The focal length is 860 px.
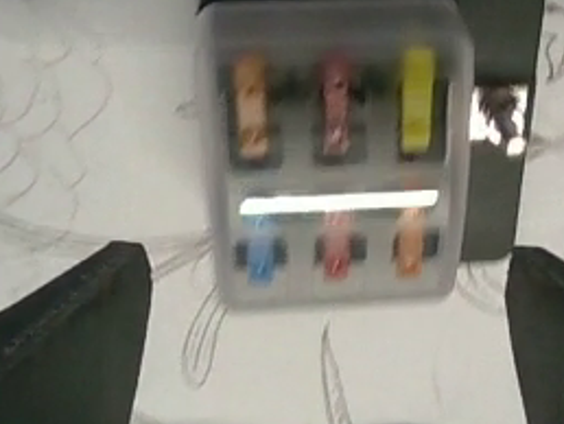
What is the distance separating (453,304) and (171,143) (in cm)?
8.5

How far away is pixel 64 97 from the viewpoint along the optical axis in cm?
18.5

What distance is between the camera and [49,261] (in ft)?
0.689

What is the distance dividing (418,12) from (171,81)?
0.057 m

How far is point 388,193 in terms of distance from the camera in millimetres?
165

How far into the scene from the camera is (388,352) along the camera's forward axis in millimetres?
231

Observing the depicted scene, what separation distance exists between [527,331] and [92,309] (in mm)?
66

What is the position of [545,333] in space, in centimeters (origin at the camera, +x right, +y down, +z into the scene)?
(3.8, 1.7, 12.2)

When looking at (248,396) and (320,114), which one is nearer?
(320,114)

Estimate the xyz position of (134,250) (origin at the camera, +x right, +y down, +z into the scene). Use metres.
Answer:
(-0.025, 0.006, 0.146)

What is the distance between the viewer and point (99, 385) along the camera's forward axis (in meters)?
0.123

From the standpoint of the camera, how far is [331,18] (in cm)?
15.5

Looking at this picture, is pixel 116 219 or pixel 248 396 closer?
pixel 116 219

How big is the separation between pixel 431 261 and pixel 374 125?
0.111ft

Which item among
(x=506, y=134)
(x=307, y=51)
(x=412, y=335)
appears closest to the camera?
(x=307, y=51)

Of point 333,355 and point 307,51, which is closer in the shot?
point 307,51

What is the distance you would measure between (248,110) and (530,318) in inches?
2.42

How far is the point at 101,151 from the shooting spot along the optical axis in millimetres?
193

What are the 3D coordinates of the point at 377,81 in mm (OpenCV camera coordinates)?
(17, -24, 155)

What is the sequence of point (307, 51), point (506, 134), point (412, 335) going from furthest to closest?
point (412, 335) → point (506, 134) → point (307, 51)

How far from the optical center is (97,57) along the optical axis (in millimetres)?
180

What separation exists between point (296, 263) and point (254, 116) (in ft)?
0.109

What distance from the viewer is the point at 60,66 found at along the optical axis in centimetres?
18.1
